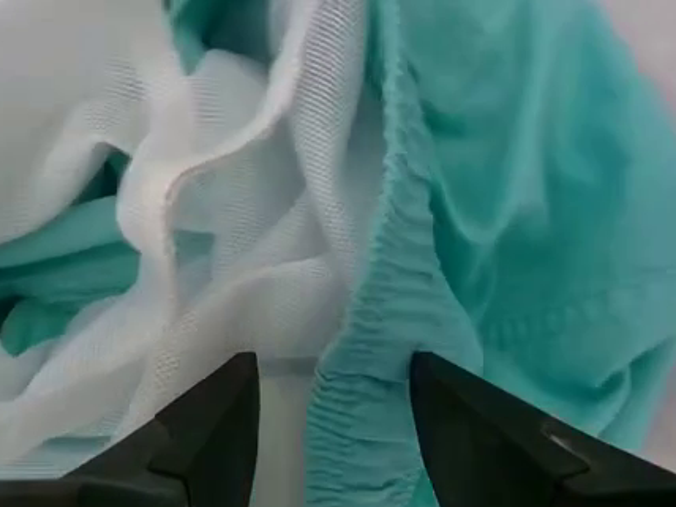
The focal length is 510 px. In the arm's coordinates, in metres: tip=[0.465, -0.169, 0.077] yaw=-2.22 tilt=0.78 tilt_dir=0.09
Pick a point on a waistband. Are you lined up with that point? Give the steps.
Waistband: at (373, 341)
Going straight down, the gripper lands at: (332, 379)
Gap right in the picture ≈ 0.010 m
Gap up in the picture ≈ 0.007 m
Picture right, in the arm's axes = (cos(yaw), sin(yaw)) = (cos(-2.22), sin(-2.22)) = (-0.605, -0.797)
Picture up, in the arm's axes = (-sin(yaw), cos(yaw)) = (0.797, -0.605)
Move = gap right * picture right + gap up * picture up = 0.010 * (-0.605, -0.797) + 0.007 * (0.797, -0.605) = (0.000, -0.012) m
Target = tip + move = (0.465, -0.169) + (0.000, -0.012) = (0.465, -0.181) m
Length of the move = sqrt(0.000^2 + (-0.012)^2) = 0.012 m
Lined up (within 0.02 m)? 0.012 < 0.02, so yes
